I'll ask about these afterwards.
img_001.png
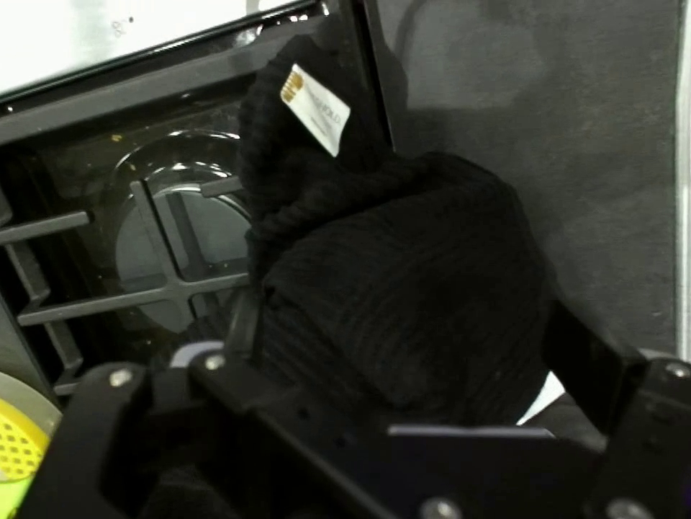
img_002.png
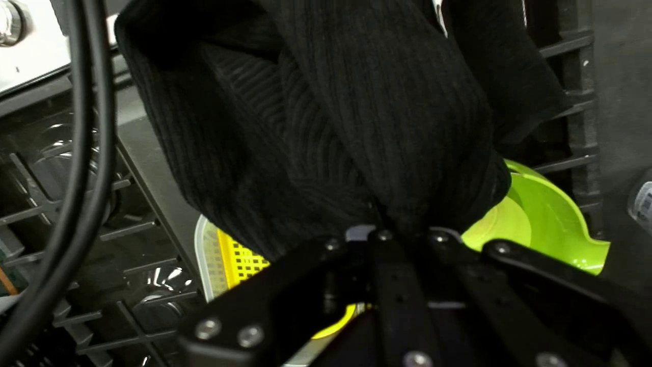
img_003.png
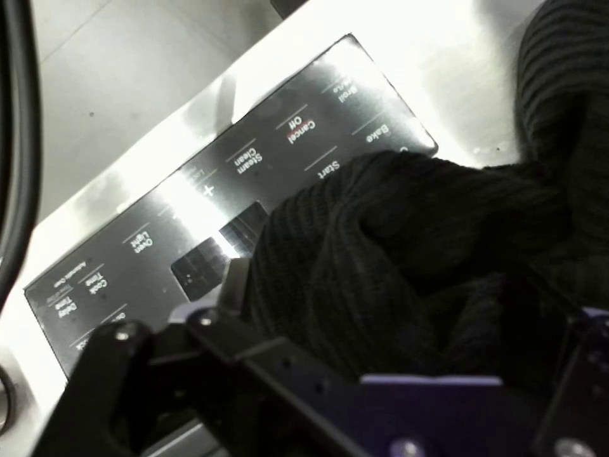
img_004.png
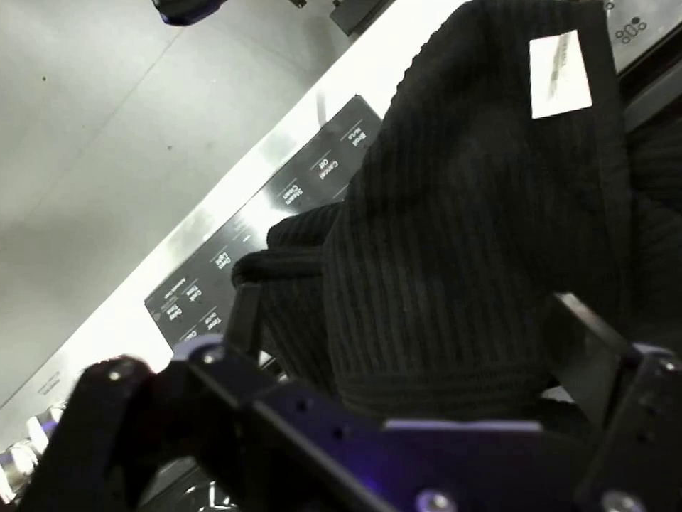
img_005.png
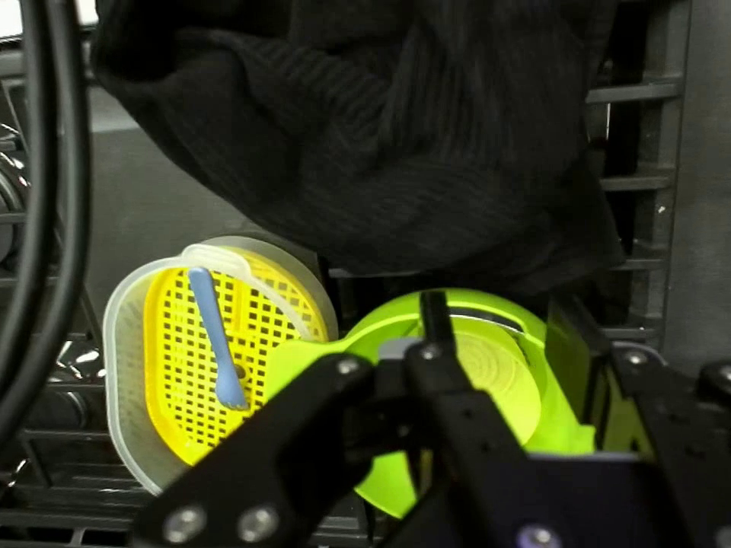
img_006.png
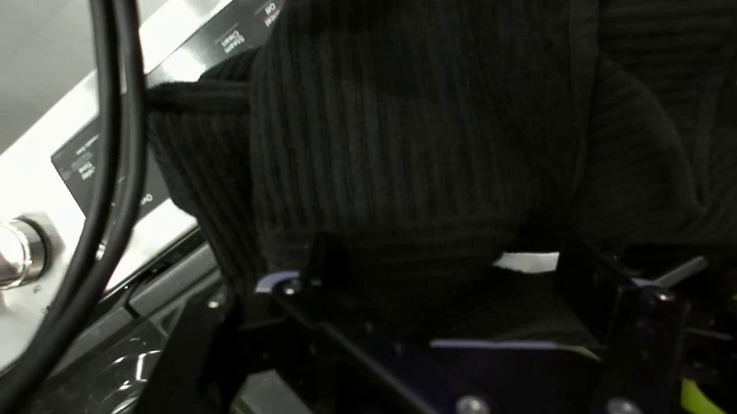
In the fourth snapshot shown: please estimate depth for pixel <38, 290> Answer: 147.4 cm
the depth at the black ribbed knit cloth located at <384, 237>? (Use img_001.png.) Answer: 24.4 cm
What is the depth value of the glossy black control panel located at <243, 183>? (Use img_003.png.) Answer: 25.2 cm
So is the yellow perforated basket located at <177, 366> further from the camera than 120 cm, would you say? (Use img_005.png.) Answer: no
